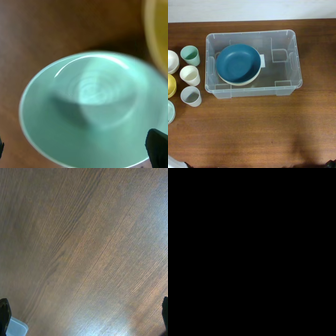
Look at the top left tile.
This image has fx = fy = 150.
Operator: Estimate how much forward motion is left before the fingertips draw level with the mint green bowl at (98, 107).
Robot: About 7 cm, forward only.
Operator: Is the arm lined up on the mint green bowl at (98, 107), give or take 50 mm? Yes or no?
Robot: yes
